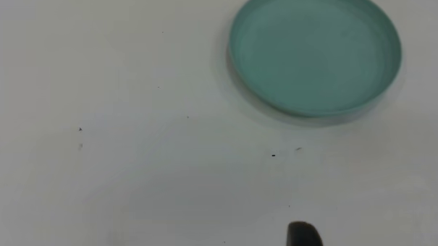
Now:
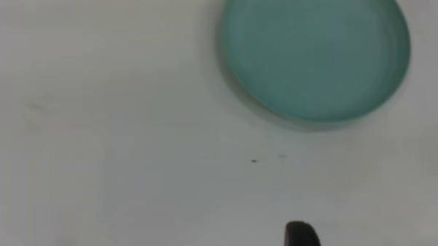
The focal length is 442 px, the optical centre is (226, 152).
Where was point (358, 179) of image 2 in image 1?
[369, 163]
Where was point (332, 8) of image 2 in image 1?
[326, 24]
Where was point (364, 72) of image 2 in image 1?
[362, 72]
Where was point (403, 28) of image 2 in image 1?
[392, 32]
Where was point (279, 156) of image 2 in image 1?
[291, 149]
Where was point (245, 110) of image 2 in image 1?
[257, 113]
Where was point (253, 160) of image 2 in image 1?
[268, 154]
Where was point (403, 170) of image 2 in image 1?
[411, 152]
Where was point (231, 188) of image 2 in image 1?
[250, 179]
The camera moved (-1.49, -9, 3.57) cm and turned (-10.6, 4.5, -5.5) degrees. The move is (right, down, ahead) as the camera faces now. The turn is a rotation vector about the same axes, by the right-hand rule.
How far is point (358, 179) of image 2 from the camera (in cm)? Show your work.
Match in image 1: (369, 163)
Lens distortion: small
Corrected for the turn = (369, 163) rotated by (10.6, -4.5, 5.5) degrees = (335, 93)
Disparity in y = 93 − 179 = -86 px
Pixels from centre = 93 − 152 = -59 px
Depth = (focal length × move down − pixels from centre × move ahead) ÷ disparity = (442 × (-9) − (-59) × 3.57) ÷ (-86) = (-3978 − (-210.63)) ÷ (-86) = -3767.37 ÷ (-86) = 43.8 cm
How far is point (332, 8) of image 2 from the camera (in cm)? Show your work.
Match in image 1: (326, 24)
Lens distortion: small
Corrected for the turn = (326, 24) rotated by (10.6, -4.5, 5.5) degrees = (312, -58)
Disparity in y = -58 − 8 = -66 px
Pixels from centre = -58 − 152 = -210 px
Depth = (focal length × move down − pixels from centre × move ahead) ÷ disparity = (442 × (-9) − (-210) × 3.57) ÷ (-66) = (-3978 − (-749.7)) ÷ (-66) = -3228.3 ÷ (-66) = 48.9 cm
